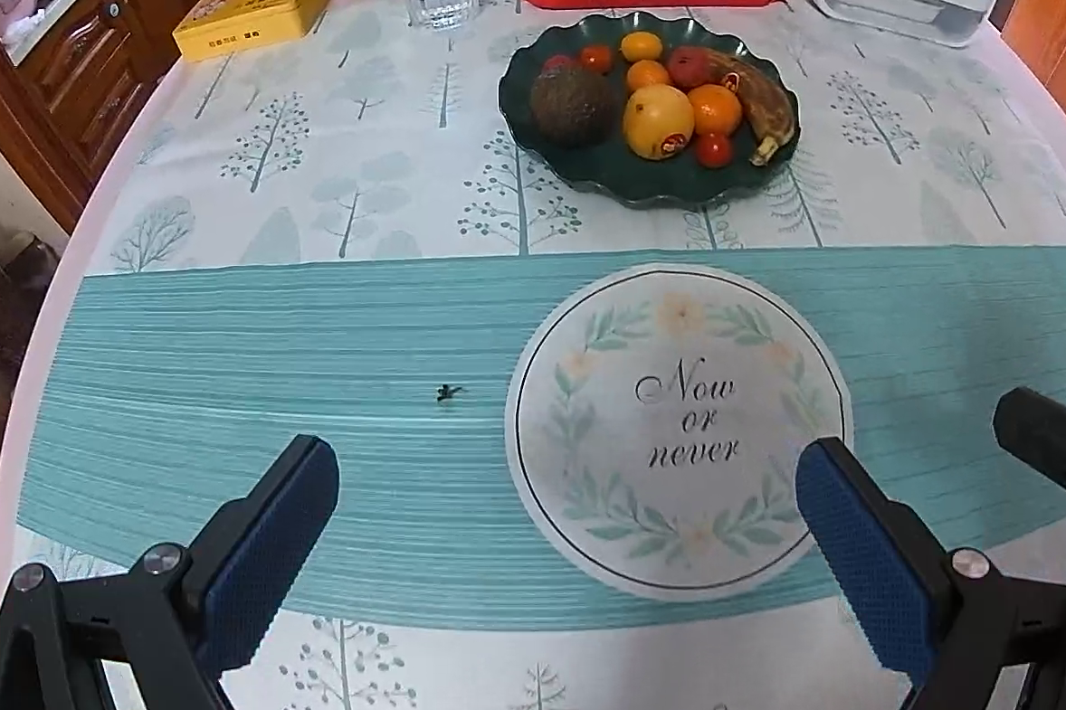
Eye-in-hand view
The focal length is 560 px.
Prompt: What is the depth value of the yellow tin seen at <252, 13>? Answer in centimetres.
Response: 50.1cm

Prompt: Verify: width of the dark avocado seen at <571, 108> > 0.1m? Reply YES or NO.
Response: NO

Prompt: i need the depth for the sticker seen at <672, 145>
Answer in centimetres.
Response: 38.0cm

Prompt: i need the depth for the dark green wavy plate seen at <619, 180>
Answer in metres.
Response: 0.389m

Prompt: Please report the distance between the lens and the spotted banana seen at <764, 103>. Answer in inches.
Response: 15.2in

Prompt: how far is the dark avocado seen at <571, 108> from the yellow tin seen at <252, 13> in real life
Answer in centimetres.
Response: 41.8cm

